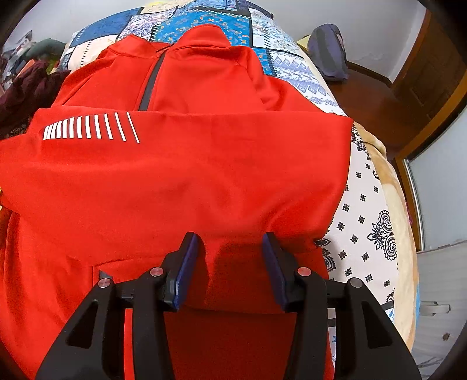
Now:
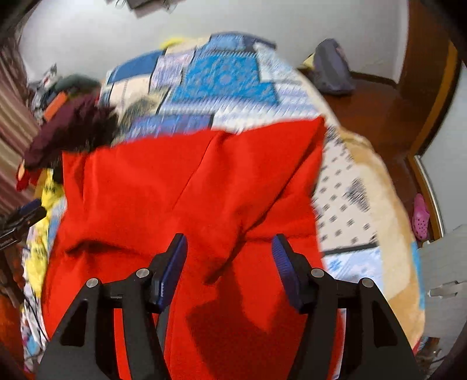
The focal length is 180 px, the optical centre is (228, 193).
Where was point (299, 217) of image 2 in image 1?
hidden
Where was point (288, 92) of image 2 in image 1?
[286, 64]
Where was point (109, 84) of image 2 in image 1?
[71, 46]
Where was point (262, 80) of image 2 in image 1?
[253, 46]
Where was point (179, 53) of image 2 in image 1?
[157, 12]
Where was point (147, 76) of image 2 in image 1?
[114, 36]
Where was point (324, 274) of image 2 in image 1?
on the gripper
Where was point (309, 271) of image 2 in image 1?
on the gripper
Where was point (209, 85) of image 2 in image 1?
hidden
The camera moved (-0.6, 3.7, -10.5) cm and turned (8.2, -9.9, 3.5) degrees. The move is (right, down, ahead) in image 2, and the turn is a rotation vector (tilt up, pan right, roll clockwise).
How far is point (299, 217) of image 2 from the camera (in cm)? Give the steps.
In image 1: hidden, so can't triangulate
Depth: about 18.2 cm
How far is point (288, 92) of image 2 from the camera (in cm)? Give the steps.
In image 1: (286, 64)
Lens distortion: too large to triangulate
Depth: about 37.8 cm
